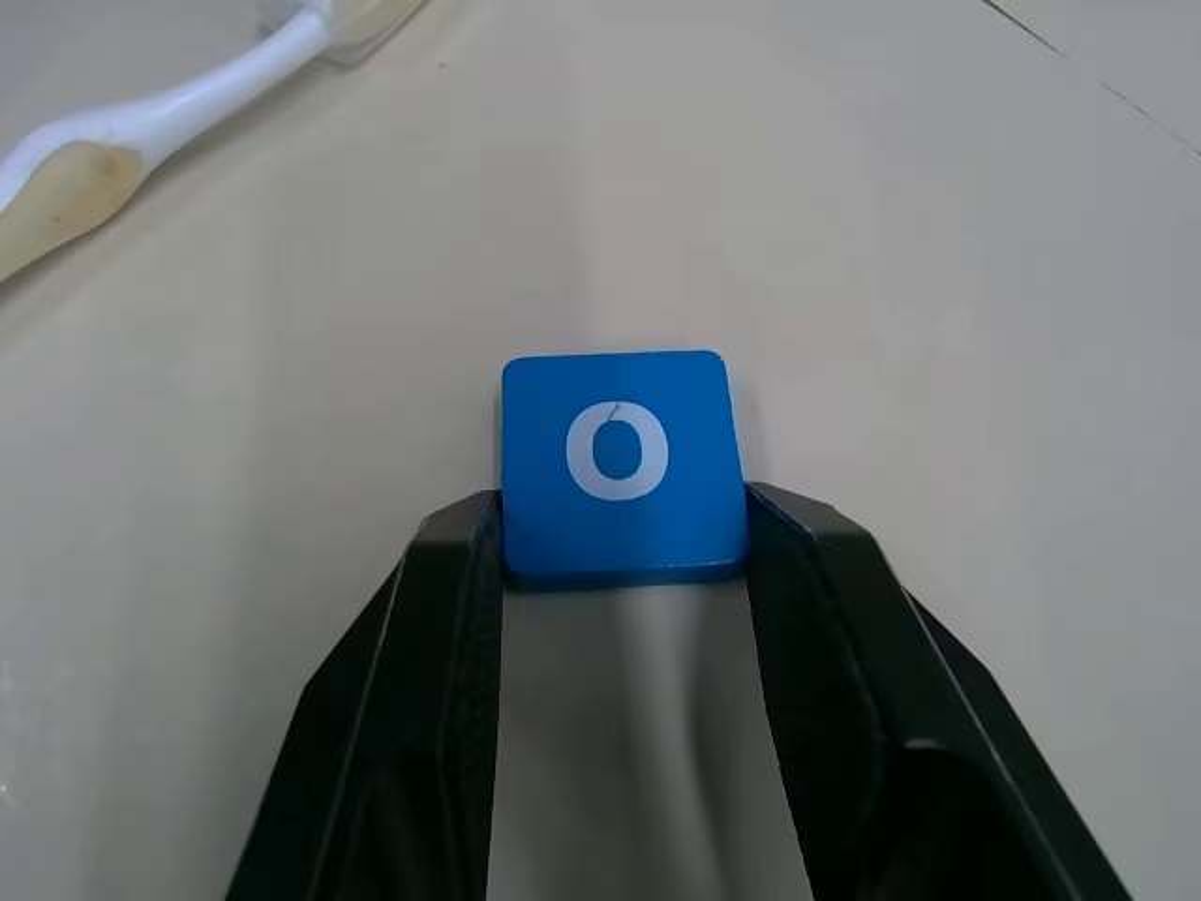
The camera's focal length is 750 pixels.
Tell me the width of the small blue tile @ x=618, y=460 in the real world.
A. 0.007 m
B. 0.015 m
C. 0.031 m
C

